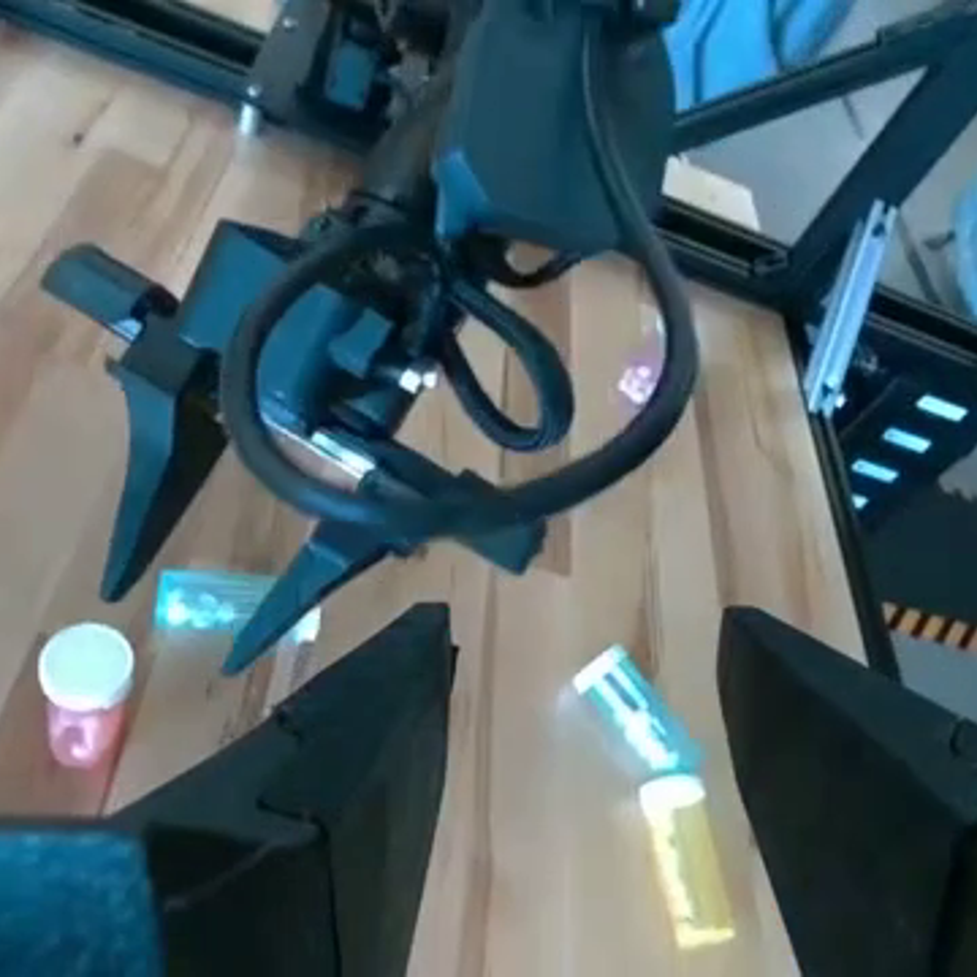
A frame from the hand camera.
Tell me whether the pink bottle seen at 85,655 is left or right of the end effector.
Left.
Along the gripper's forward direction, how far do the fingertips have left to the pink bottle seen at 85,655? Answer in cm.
About 14.0 cm.
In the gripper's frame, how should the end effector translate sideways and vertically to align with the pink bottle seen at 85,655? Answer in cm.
14.5 cm to the left, 8.3 cm down.
